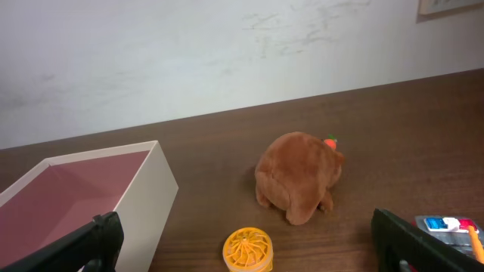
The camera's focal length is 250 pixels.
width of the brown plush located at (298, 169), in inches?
around 3.9 inches
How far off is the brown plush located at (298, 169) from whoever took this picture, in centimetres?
around 27.6 centimetres
